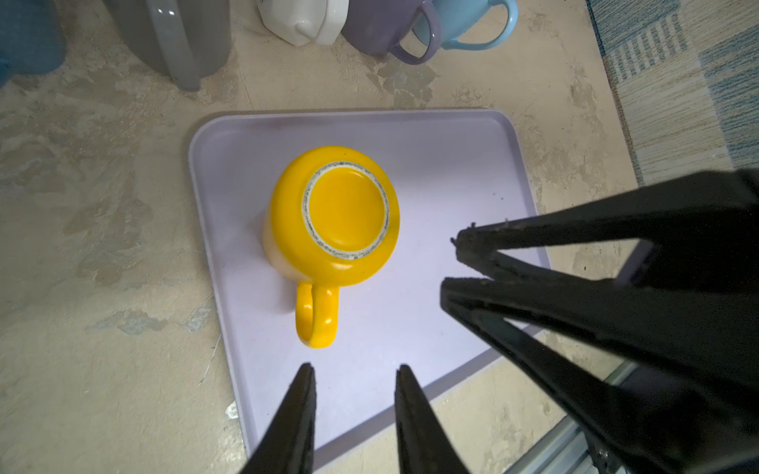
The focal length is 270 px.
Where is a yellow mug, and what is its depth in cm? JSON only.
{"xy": [333, 214], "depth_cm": 14.5}
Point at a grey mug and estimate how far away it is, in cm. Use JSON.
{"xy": [178, 33], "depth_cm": 13.7}
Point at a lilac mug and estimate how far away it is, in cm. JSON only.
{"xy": [380, 20], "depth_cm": 24.9}
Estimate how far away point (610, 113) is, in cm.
50.8
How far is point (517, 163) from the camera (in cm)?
35.9
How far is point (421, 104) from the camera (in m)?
0.316
